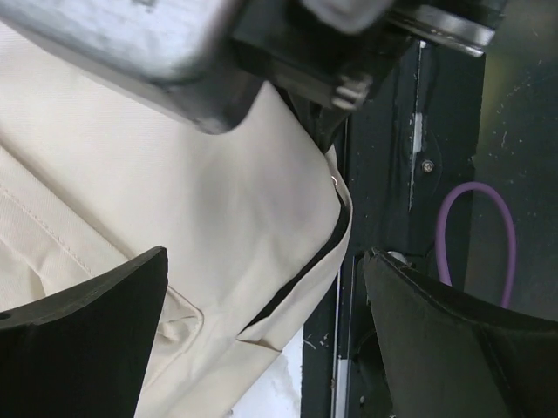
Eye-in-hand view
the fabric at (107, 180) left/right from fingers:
Left 11.6 cm.
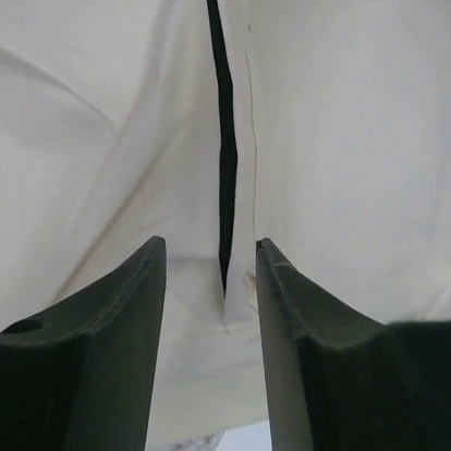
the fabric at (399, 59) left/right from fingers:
Right 10.1 cm.
